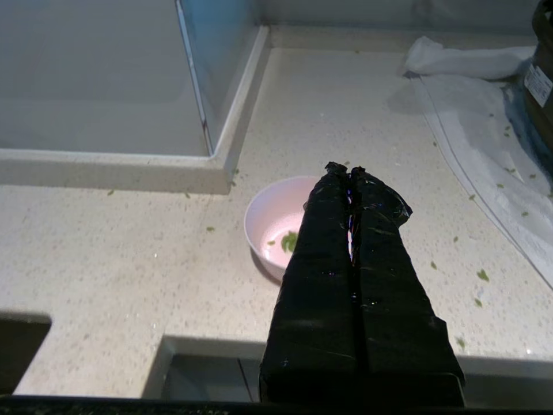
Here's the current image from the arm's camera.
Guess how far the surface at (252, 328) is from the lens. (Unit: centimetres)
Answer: Roughly 33.1 centimetres.
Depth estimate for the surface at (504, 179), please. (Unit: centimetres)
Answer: 43.7 centimetres, roughly.
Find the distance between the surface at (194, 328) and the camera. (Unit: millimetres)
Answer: I'd estimate 334 millimetres.
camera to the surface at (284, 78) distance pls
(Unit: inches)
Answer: Depth: 25.5 inches.
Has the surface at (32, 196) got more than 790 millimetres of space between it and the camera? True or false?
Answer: false
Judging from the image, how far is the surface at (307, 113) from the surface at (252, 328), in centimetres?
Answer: Straight line: 34.9 centimetres.
